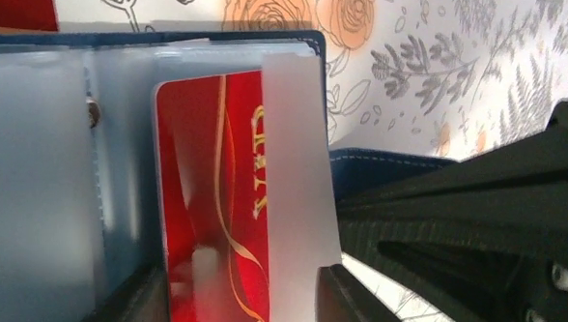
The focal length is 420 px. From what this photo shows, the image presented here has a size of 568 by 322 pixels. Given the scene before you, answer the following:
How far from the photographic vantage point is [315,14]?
13.2 cm

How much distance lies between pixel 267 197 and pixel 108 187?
4.4 centimetres

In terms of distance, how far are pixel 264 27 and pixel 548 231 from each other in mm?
91

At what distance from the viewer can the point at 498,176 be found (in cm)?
13.4

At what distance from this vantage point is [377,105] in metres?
0.169

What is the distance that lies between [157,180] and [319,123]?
58 mm

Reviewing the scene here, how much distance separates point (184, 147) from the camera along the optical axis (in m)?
0.089

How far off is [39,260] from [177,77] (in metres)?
0.045

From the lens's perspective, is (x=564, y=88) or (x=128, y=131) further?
(x=564, y=88)

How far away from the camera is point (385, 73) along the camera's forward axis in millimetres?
169

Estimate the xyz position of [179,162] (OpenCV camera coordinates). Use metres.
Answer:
(-0.023, 0.000, 0.088)

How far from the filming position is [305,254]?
0.134 m

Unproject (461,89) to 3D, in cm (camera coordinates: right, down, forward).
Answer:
(9.3, -3.8, 23.0)

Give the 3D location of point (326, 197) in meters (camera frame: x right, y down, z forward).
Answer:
(0.013, 0.012, 0.138)

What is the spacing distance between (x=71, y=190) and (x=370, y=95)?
0.120 m

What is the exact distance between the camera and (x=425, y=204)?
0.443 ft

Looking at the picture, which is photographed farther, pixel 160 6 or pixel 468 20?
pixel 468 20

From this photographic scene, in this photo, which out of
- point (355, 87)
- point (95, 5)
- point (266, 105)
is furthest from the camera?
point (355, 87)

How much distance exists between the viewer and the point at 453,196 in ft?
0.438

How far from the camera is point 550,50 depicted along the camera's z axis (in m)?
0.352

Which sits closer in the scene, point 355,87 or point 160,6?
point 160,6

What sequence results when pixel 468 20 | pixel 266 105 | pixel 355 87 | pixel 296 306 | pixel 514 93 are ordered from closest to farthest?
1. pixel 266 105
2. pixel 296 306
3. pixel 355 87
4. pixel 468 20
5. pixel 514 93

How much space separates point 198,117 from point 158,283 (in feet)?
0.119
